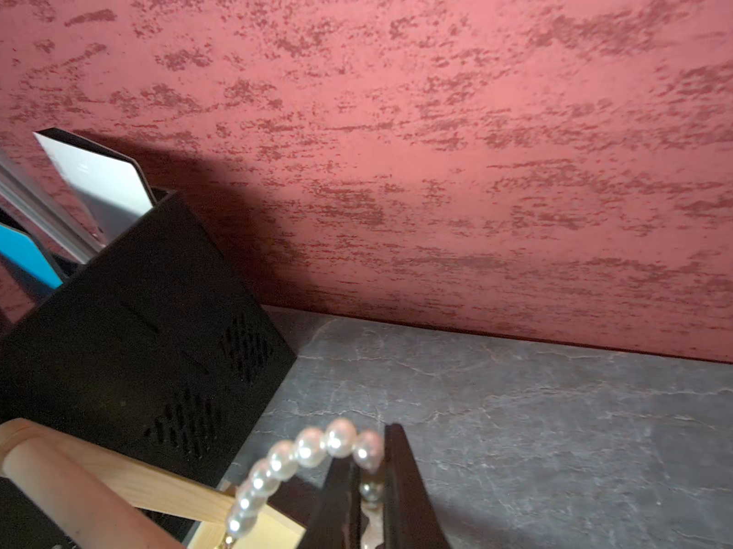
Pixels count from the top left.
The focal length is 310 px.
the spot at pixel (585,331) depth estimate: 37 centimetres
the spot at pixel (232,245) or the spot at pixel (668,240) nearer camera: The spot at pixel (668,240)
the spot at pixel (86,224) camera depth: 55 centimetres
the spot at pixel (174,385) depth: 29 centimetres
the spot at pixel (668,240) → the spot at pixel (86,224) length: 80 centimetres
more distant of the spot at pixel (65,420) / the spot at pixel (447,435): The spot at pixel (447,435)
